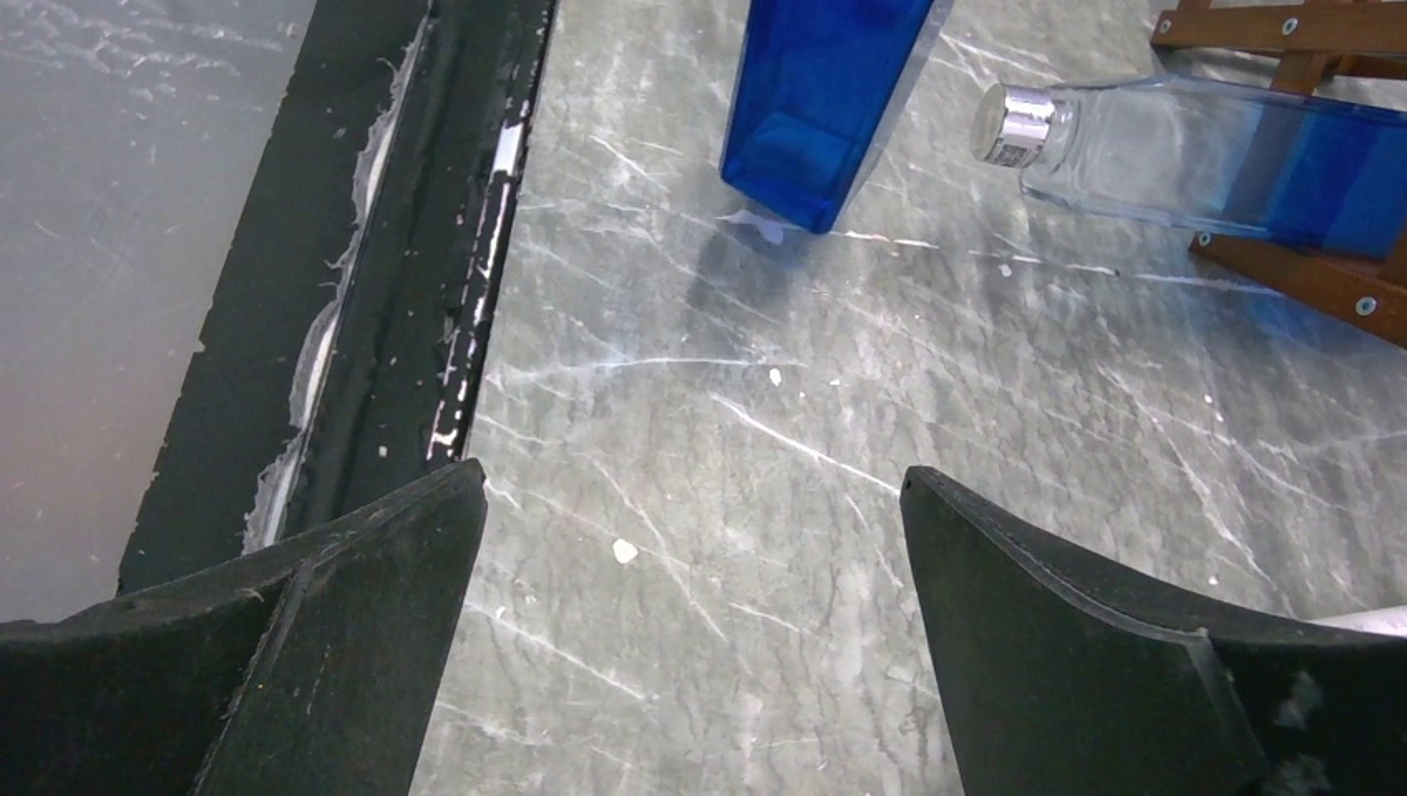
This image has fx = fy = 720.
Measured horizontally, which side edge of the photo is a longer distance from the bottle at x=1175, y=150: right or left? Left
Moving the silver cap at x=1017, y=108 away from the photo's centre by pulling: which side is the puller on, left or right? Right
